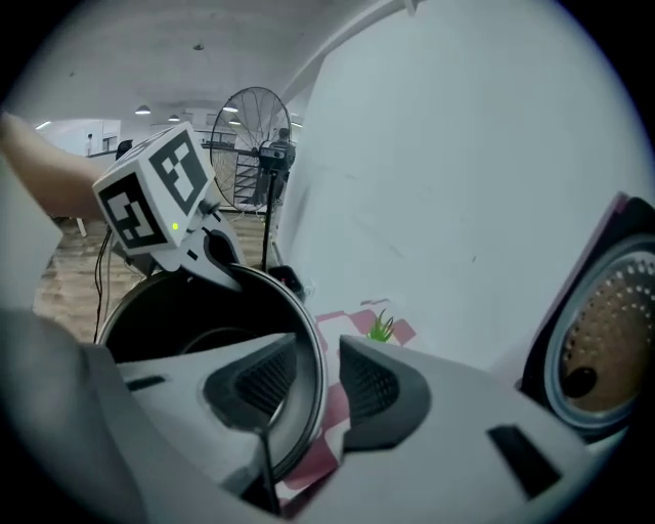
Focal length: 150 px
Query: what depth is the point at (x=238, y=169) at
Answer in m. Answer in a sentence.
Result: The point at (x=238, y=169) lies at roughly 2.09 metres from the camera.
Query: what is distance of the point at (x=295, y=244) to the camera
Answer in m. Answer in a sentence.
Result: The estimated depth of the point at (x=295, y=244) from the camera is 1.22 metres.
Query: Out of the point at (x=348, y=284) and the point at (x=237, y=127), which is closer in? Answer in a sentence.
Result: Of the point at (x=348, y=284) and the point at (x=237, y=127), the one in front from the camera's view is the point at (x=348, y=284).
